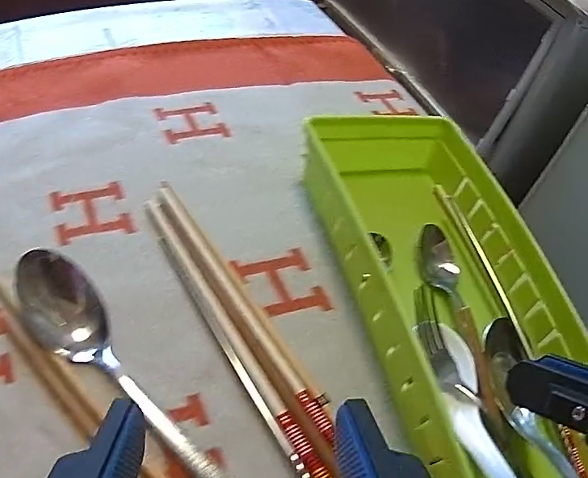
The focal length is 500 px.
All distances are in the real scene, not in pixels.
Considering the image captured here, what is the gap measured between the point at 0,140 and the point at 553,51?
688 millimetres

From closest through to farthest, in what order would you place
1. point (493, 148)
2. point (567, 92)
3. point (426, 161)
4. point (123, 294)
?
1. point (123, 294)
2. point (426, 161)
3. point (567, 92)
4. point (493, 148)

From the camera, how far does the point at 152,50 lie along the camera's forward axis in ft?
1.327

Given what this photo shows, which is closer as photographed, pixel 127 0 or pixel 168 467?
pixel 168 467

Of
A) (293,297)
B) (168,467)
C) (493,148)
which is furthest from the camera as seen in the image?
(493,148)

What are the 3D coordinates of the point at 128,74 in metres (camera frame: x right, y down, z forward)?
(-0.133, -0.137, 0.377)

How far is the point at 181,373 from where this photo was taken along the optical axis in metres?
0.234

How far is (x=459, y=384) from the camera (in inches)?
9.81

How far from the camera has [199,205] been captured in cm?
30.4

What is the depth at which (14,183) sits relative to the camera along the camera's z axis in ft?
0.934

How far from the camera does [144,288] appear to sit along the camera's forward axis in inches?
10.20

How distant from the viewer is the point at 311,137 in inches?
11.76

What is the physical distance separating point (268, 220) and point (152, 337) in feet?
0.346

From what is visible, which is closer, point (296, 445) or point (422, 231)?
point (296, 445)

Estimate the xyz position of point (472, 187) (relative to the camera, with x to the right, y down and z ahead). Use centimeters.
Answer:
(12.4, -3.7, 32.9)

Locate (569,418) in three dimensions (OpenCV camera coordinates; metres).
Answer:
(0.099, 0.061, 0.149)

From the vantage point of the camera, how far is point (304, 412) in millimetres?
230

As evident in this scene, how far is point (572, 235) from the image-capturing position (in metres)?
0.664

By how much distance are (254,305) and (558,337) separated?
0.181 m

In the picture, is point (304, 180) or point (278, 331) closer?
point (278, 331)

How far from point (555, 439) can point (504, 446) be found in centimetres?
3.8

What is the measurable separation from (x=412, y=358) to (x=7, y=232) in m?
0.236

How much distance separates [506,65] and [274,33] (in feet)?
1.378
